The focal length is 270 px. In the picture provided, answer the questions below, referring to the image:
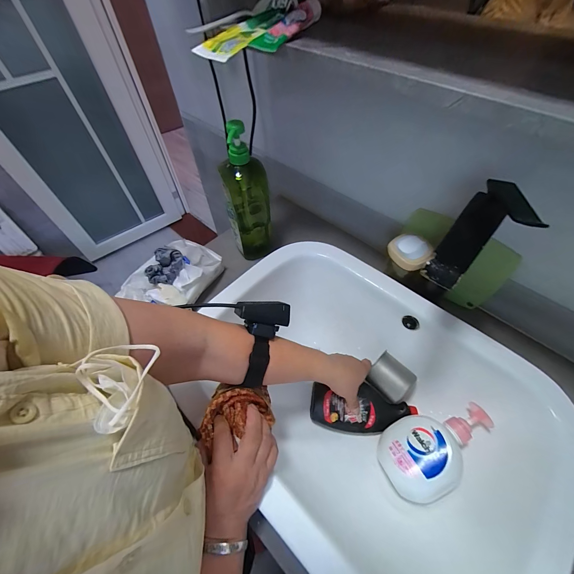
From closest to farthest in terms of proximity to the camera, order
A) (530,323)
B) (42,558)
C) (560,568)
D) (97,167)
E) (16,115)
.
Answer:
(42,558) < (560,568) < (530,323) < (16,115) < (97,167)

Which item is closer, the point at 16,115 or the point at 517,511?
the point at 517,511

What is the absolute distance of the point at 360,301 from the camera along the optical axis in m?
0.537

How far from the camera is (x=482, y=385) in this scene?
0.443 m

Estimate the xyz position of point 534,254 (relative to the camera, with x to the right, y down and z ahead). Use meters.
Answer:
(0.580, -0.076, 0.640)

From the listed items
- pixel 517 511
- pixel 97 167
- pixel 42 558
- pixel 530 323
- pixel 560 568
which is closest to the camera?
pixel 42 558

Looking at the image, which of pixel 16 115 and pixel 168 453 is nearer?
pixel 168 453

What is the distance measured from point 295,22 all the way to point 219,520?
61.7cm

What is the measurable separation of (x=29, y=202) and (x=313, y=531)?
6.066 feet

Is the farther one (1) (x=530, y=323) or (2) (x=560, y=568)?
(1) (x=530, y=323)

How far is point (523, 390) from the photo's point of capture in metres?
0.412

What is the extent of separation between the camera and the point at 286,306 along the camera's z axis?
376 mm

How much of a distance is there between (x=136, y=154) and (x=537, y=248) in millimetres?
1915

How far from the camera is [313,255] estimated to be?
0.553 meters

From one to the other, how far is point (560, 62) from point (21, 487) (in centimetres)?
64.1

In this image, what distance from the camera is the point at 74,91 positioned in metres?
1.360

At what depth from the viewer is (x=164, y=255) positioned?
546mm

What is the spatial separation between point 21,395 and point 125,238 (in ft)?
6.003

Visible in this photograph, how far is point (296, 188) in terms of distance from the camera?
2.382ft

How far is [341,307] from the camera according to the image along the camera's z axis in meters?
0.552

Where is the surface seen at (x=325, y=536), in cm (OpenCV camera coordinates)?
(4.6, 30.4, 33.3)

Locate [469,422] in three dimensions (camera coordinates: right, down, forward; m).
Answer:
(0.285, 0.212, 0.427)
